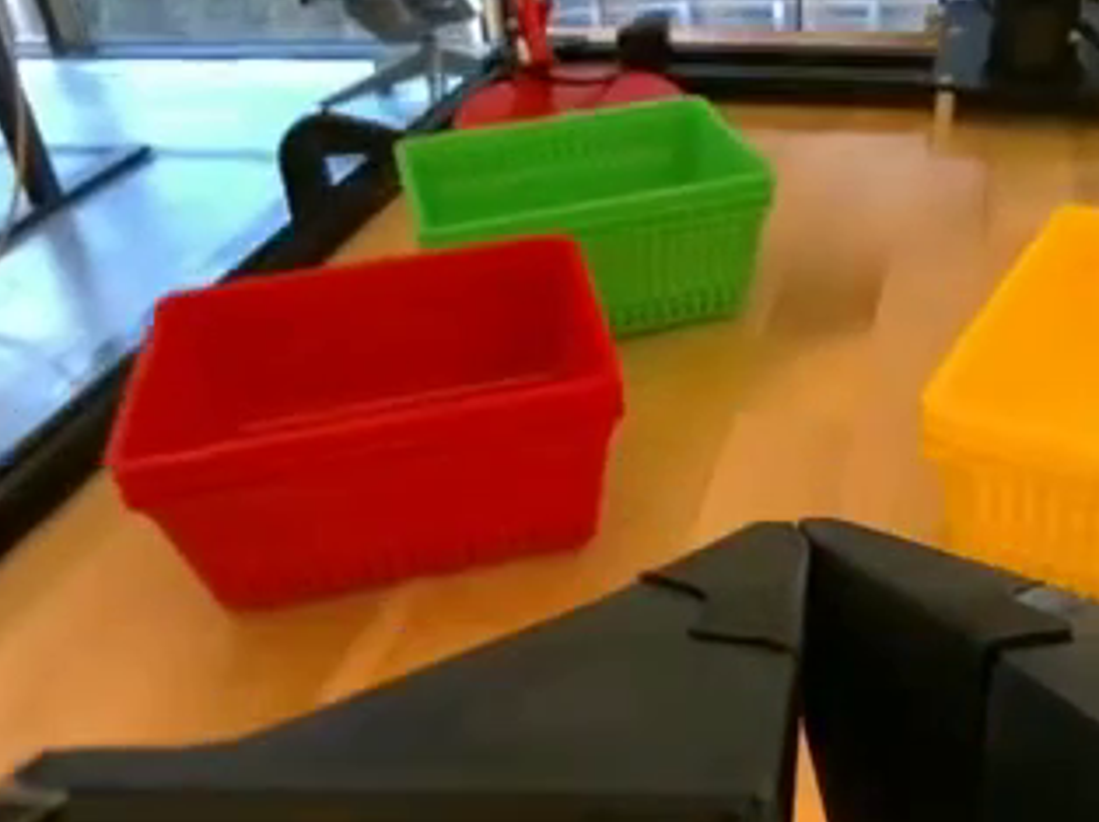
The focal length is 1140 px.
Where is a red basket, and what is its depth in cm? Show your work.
Location: (463, 421)
Opposite edges: (115, 471), (616, 373)
Apparent size = √((616 − 115)² + (471 − 373)²) = 510 px
True size ≈ 15.1 cm
Depth = focal length × true size / apparent size = 1140 × 15.1 / 510 = 33.8 cm
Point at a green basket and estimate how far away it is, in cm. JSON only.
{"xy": [666, 222], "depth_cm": 48.6}
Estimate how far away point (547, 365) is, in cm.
46.4
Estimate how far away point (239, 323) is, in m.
0.42
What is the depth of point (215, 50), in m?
4.16
